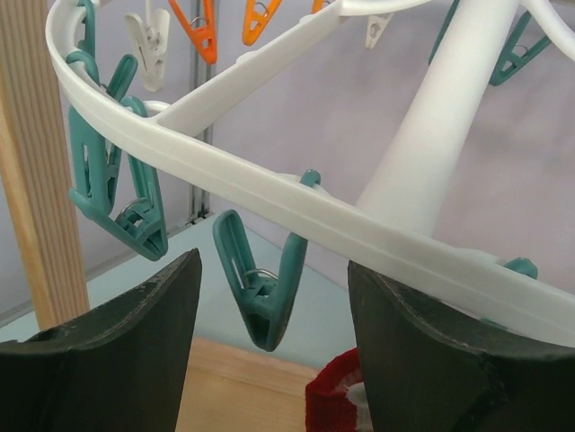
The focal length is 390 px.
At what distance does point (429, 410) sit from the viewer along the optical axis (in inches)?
2.83

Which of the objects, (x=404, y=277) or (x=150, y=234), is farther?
(x=150, y=234)

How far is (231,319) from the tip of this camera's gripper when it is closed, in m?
0.471

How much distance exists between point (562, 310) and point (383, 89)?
17.86 inches

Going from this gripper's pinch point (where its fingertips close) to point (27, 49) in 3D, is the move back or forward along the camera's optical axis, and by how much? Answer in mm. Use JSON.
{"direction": "forward", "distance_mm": 65}

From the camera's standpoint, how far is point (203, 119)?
0.150 meters

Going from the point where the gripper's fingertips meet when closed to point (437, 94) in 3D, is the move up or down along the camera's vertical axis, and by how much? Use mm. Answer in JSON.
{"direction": "up", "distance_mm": 68}

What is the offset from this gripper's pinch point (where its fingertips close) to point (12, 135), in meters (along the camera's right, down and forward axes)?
(-0.156, -0.064, 0.072)

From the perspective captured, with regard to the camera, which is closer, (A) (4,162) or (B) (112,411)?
(B) (112,411)

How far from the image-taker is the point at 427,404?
73 mm

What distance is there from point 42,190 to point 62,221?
35 millimetres

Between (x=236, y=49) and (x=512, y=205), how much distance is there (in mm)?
457

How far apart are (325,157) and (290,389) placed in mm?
332

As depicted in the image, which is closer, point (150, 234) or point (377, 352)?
point (377, 352)

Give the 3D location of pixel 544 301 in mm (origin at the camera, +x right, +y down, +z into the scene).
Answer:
(63, 21, 96)

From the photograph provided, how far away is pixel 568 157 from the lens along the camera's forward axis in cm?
40.9

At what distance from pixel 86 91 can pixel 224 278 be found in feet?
1.795

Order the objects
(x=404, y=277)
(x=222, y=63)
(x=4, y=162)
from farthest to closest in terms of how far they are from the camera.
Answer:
(x=222, y=63) > (x=4, y=162) > (x=404, y=277)

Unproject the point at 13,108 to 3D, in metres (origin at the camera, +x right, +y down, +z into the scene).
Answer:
(-0.157, -0.062, 0.216)

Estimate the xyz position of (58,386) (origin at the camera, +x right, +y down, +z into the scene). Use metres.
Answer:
(-0.031, 0.023, 0.051)

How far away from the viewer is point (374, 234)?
10.7 centimetres

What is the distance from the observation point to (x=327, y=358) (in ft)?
1.850

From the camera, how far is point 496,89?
0.426 m

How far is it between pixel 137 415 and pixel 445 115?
0.148m

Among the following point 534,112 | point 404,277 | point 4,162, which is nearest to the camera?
point 404,277

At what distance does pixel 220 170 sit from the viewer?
0.388 ft

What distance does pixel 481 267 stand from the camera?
3.91 inches
